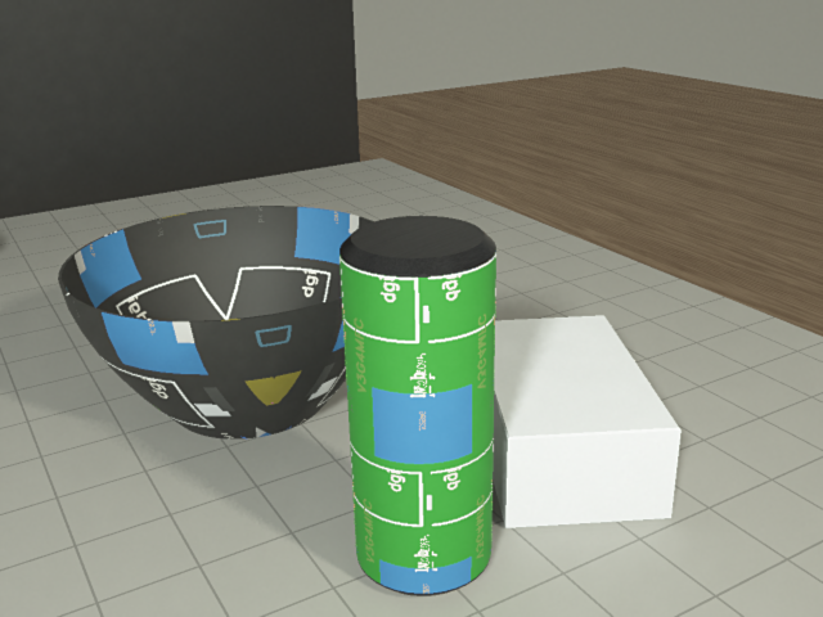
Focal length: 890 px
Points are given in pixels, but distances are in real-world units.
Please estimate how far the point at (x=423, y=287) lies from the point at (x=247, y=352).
12.6 centimeters.
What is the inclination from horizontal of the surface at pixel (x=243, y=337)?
81 degrees.
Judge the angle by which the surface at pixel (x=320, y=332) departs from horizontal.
74 degrees.
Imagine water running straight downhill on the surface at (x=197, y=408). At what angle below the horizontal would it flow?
57 degrees.
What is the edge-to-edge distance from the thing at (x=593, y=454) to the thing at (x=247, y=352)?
4.2 centimeters.
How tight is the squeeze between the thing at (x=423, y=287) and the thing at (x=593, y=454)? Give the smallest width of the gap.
1.1 centimeters.
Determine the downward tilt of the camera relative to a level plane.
23 degrees.
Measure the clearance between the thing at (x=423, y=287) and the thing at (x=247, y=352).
5.1 centimeters.
